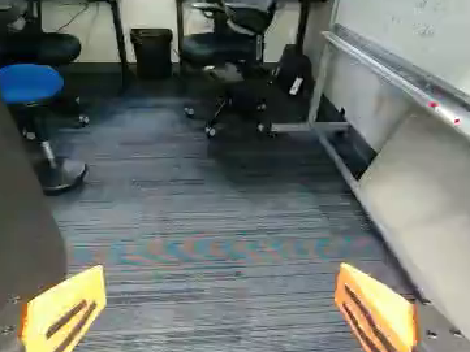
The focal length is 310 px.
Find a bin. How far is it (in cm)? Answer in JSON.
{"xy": [154, 43], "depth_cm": 275.7}
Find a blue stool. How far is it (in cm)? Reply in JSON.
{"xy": [29, 86], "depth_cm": 131.7}
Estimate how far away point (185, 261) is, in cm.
131.4
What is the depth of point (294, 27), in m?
2.94
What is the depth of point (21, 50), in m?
1.85
